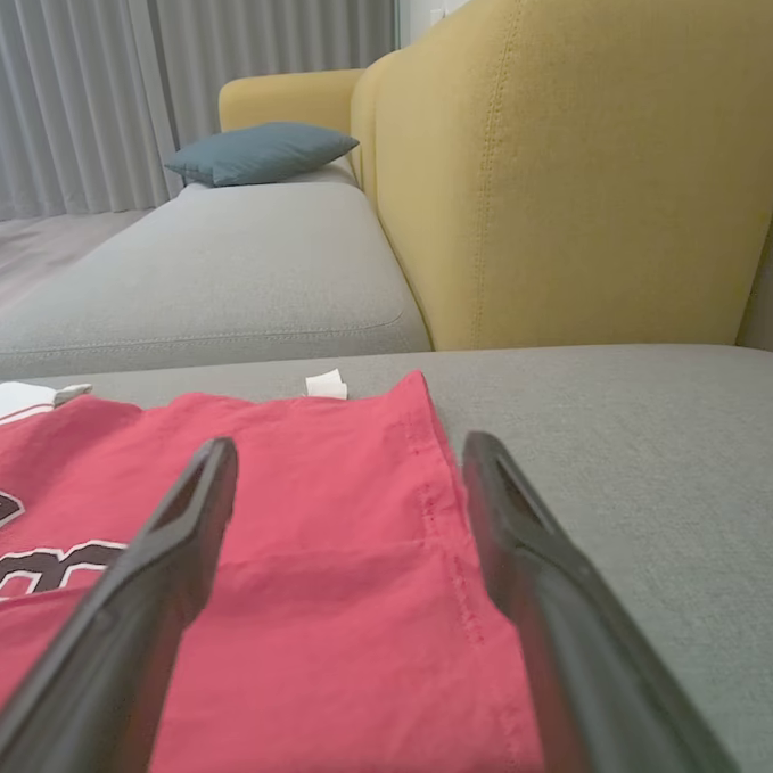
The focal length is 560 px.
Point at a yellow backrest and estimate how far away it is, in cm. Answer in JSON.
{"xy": [572, 128], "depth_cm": 47.8}
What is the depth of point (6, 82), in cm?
323.9
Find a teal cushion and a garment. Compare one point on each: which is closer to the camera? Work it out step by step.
Teal cushion: pixel (263, 154), depth ≈ 160.4 cm
Garment: pixel (348, 668), depth ≈ 19.2 cm
Comparison: 19.2 < 160.4
Answer: garment
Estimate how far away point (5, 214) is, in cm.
359.5
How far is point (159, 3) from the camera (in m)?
3.095
